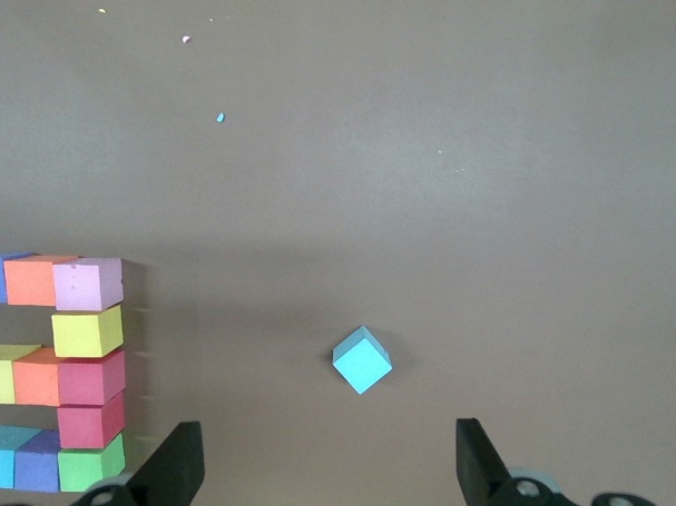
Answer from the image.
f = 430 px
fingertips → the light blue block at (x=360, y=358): 42.5cm.
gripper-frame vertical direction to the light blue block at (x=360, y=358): Down.
